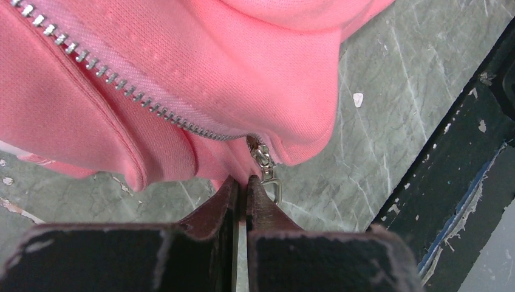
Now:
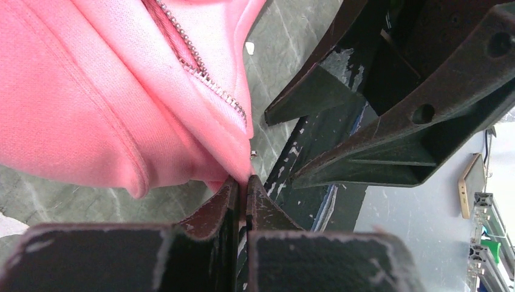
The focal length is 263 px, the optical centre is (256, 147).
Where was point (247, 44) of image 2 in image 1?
[355, 95]
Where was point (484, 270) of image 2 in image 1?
out of view
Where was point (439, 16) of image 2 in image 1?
out of view
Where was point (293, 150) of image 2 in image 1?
[393, 208]
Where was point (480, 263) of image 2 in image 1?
out of view
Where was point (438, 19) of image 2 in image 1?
out of view
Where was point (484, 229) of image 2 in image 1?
out of view
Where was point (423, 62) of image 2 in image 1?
out of view
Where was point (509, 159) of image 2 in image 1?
out of view
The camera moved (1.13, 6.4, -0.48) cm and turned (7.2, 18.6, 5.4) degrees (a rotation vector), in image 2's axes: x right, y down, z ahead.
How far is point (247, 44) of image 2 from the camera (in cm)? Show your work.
Same point in image 1: (355, 95)
Lens distortion: small
Corrected for the turn = (355, 95) rotated by (-7.2, -18.6, -5.4) degrees = (261, 127)
Parallax in y = 127 - 44 = 83 px
Pixels from centre = 127 - 147 = -20 px
Depth = (focal length × move down - pixels from centre × move ahead) / parallax = (263 × 6.4 - (-20) × (-0.48)) / 83 = (1683.2 - 9.6) / 83 = 1673.6 / 83 = 20.2 cm
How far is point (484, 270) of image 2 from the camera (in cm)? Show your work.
Same point in image 1: out of view, so can't triangulate
Depth ≈ 51.0 cm
